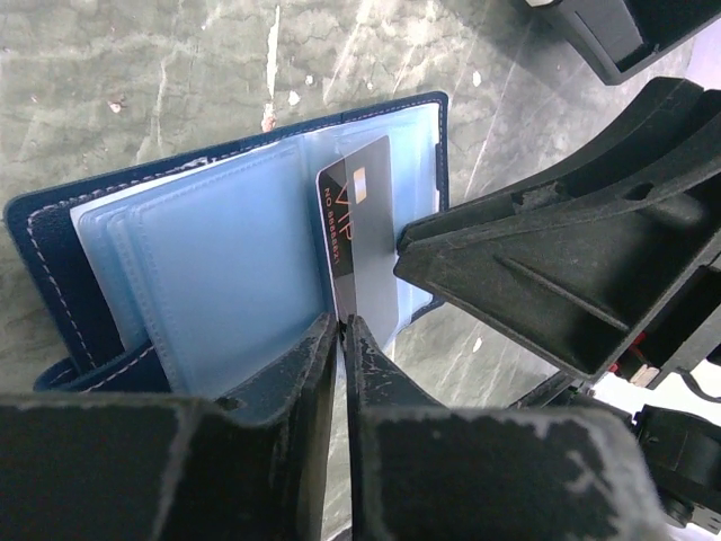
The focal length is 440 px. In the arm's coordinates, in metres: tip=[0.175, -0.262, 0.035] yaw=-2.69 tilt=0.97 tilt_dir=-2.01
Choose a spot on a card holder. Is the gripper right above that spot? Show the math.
Card holder: pixel (98, 365)
Spot straight below the gripper: (307, 307)
Error right in the image: about -0.075 m
Error up in the image: about 0.012 m, after correcting for the viewing angle (in raw pixels, the point is below the landing spot)
Image right, in the arm's axes = (cos(yaw), sin(yaw)) = (cos(-2.69), sin(-2.69)) = (-0.900, -0.436)
Image up, in the arm's axes = (-sin(yaw), cos(yaw)) = (0.436, -0.900)
Move = error right * image right + error up * image up = -0.075 * (-0.900, -0.436) + 0.012 * (0.436, -0.900) = (0.073, 0.022) m
New position = tip + move = (0.175, -0.262) + (0.073, 0.022) = (0.248, -0.240) m
Distance to move = sqrt(0.073^2 + 0.022^2) = 0.076 m
Lined up (within 0.02 m)? 0.076 >= 0.02, so no
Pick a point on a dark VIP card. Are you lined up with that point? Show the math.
Dark VIP card: pixel (354, 186)
Spot straight below the gripper: (307, 307)
Error right in the image: about 0.007 m
Error up in the image: about 0.046 m
Image right, in the arm's axes = (cos(yaw), sin(yaw)) = (cos(-2.69), sin(-2.69)) = (-0.900, -0.436)
Image up, in the arm's axes = (-sin(yaw), cos(yaw)) = (0.436, -0.900)
Move = error right * image right + error up * image up = 0.007 * (-0.900, -0.436) + 0.046 * (0.436, -0.900) = (0.014, -0.044) m
New position = tip + move = (0.175, -0.262) + (0.014, -0.044) = (0.189, -0.306) m
Distance to move = sqrt(0.014^2 + (-0.044)^2) = 0.046 m
Lined up (within 0.02 m)? 0.046 >= 0.02, so no
